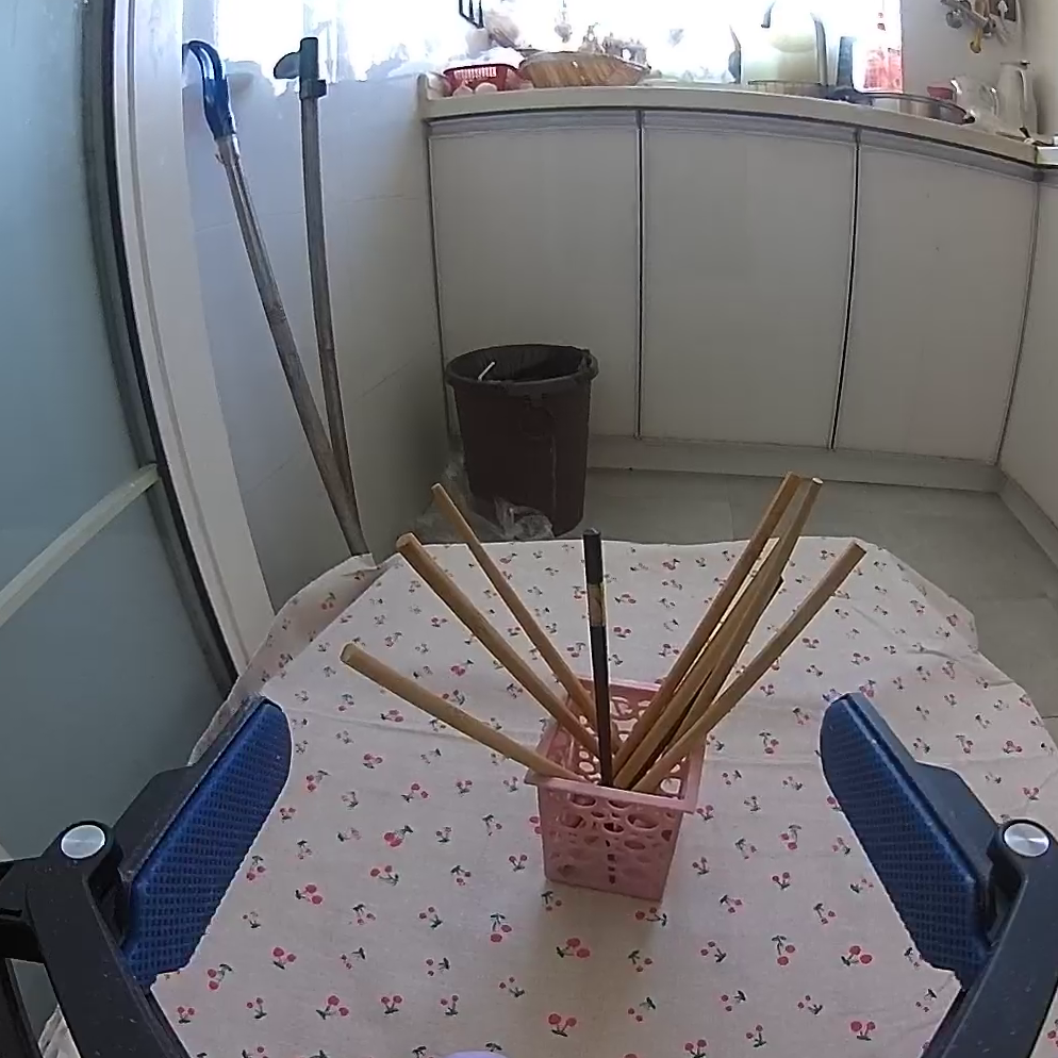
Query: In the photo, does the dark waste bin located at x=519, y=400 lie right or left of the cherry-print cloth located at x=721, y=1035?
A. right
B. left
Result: B
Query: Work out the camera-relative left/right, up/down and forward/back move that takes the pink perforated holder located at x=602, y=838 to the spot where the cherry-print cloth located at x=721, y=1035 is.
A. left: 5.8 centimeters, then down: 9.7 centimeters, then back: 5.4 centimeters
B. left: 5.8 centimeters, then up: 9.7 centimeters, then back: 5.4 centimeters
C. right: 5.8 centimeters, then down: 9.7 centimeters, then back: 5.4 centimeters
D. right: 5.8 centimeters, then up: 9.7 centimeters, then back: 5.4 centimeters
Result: C
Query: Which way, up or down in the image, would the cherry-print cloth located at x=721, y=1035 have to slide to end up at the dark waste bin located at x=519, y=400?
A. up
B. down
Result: A
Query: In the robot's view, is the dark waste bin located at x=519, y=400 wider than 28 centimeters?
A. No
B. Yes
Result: A
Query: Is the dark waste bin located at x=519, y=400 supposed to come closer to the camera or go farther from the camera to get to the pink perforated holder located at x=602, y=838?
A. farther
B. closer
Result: B
